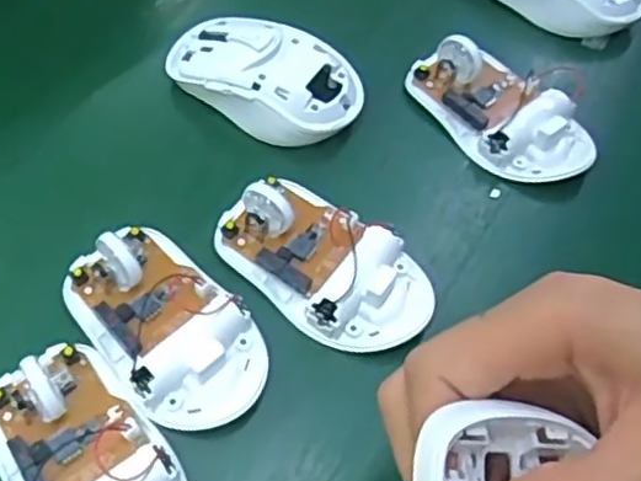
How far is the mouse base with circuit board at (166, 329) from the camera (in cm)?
30.8
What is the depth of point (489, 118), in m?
0.366
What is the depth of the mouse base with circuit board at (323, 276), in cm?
32.5
